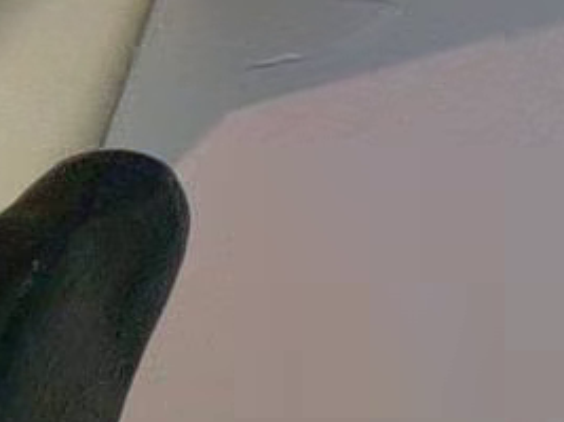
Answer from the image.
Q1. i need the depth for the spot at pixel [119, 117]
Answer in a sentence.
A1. The distance between the camera and the spot at pixel [119, 117] comes out to 49.3 cm.

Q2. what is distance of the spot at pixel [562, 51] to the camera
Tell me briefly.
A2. The spot at pixel [562, 51] sits 39.8 cm from the camera.

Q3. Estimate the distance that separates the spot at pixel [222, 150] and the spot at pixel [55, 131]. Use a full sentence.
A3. The direct distance between the spot at pixel [222, 150] and the spot at pixel [55, 131] works out to 8.7 cm.

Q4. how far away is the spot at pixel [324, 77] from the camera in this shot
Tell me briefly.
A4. The depth of the spot at pixel [324, 77] is 45.4 cm.

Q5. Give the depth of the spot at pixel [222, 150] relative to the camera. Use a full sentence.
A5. The distance from the camera to the spot at pixel [222, 150] is 42.4 cm.

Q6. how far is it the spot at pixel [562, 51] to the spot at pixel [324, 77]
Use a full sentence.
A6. The spot at pixel [324, 77] lies at a distance from the spot at pixel [562, 51] of about 12.6 cm.

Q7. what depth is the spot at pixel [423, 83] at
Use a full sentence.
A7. The range from the camera to the spot at pixel [423, 83] is 41.6 cm.

